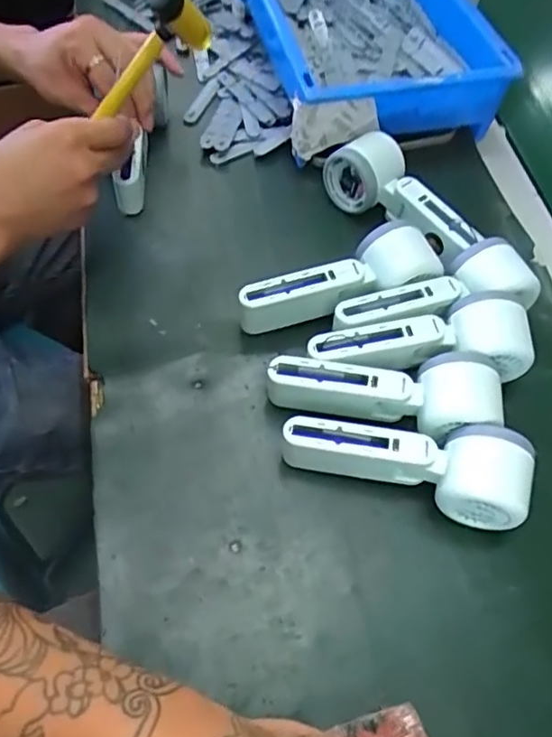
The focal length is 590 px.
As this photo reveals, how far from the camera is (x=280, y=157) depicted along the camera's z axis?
0.62 metres

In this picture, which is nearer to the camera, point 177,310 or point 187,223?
point 177,310

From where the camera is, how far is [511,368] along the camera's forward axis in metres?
0.44

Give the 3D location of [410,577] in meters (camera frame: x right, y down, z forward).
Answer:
(0.090, 0.141, 0.393)

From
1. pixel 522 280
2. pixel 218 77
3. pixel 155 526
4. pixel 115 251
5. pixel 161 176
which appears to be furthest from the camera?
pixel 218 77

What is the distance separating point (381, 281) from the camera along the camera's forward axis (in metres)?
0.48

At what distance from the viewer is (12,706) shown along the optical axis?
27.0 centimetres

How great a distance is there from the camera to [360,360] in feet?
1.45

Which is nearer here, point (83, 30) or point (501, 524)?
point (501, 524)

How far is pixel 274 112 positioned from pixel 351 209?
0.17 m

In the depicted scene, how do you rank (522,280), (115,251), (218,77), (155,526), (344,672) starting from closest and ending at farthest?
(344,672) < (155,526) < (522,280) < (115,251) < (218,77)

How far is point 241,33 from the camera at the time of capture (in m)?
0.71

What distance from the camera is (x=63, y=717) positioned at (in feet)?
0.88

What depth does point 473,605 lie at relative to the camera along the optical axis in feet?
1.27

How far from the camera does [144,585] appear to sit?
38.5cm

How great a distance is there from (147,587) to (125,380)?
156 millimetres

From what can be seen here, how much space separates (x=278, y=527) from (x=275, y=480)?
0.04 m

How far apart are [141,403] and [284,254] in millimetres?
237

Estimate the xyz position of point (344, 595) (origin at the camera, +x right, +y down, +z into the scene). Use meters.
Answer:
(0.045, 0.150, 0.384)

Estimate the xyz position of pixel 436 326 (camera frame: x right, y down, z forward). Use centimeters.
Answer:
(12.0, -3.1, 45.2)

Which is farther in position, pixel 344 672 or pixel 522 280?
pixel 522 280

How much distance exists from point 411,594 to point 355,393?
14.2 centimetres

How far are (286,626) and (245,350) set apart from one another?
0.718 feet
